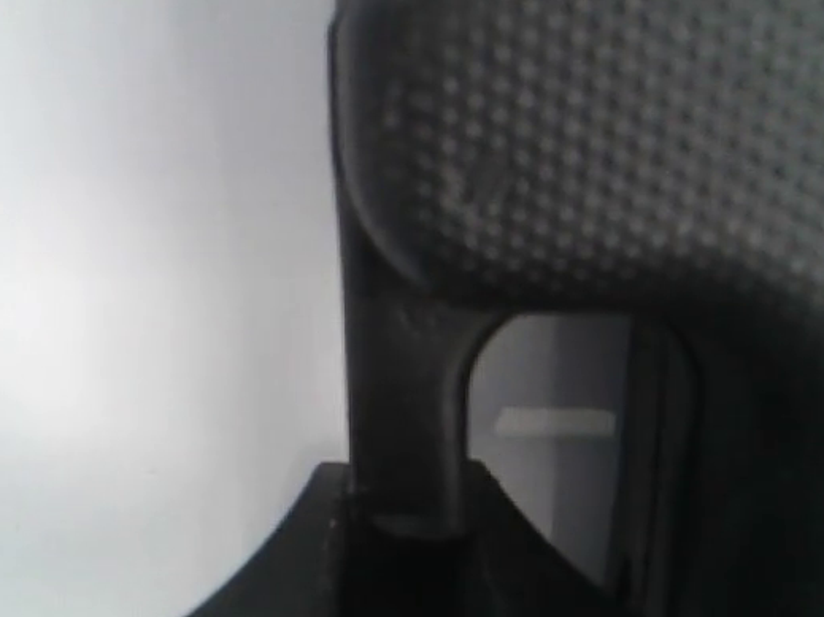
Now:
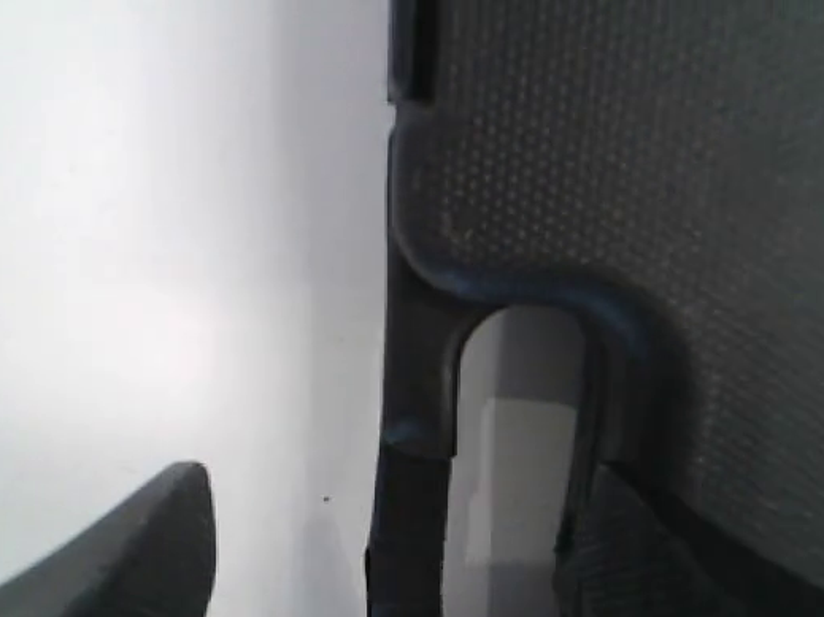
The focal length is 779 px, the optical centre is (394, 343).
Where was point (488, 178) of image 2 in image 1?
moved
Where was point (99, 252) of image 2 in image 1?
out of view
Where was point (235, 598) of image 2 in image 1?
out of view
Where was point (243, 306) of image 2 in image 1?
out of view
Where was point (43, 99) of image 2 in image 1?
out of view
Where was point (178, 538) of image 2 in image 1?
on the gripper
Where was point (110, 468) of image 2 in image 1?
out of view
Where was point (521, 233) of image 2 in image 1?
moved
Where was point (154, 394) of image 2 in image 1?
out of view
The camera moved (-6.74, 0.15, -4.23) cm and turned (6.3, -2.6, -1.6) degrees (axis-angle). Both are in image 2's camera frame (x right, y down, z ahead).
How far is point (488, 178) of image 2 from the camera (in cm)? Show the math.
Match in image 1: it moved, so can't triangulate
Estimated depth ≈ 12.0 cm
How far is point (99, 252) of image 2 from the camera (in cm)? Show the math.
Match in image 1: out of view, so can't triangulate
Estimated depth ≈ 18.9 cm
